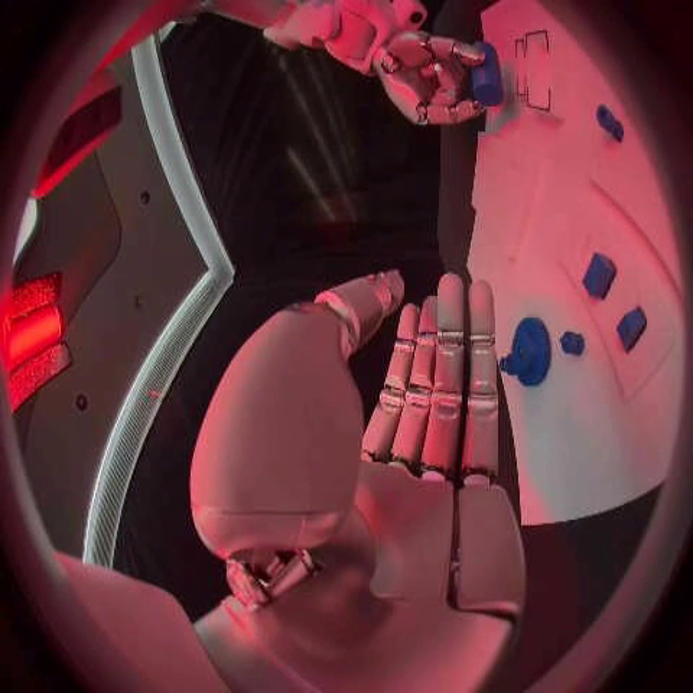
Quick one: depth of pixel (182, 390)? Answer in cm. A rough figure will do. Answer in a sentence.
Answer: Seen from the camera, pixel (182, 390) lies at a depth of 101cm.
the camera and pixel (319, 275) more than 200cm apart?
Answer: Nope.
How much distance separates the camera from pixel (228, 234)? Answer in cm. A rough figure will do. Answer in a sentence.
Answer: The estimated depth of pixel (228, 234) from the camera is 134cm.
